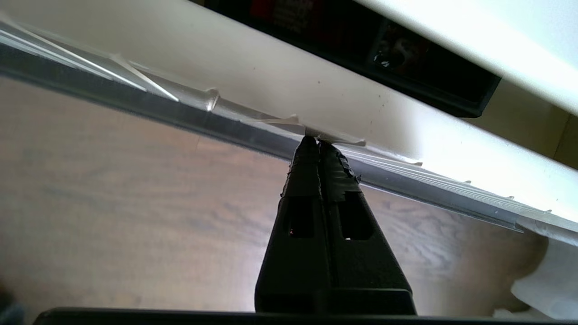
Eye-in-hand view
Point 143,175 — depth? [millimeters] Format: JSON
=> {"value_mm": 459}
Give me the range from the camera to point 140,211. [millimeters] Format: JSON
=> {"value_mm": 464}
Has point 221,274 got more than 300 millimetres of space between it and the camera? Format: JSON
=> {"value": true}
From this vantage point, how far off is point 136,170? [millimeters] Format: JSON
=> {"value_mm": 455}
In terms of distance from the camera, does point 83,172 exceed point 434,290? Format: JSON
=> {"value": false}
300 millimetres — is point 175,238 closer than that to the camera? Format: JSON
=> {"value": false}
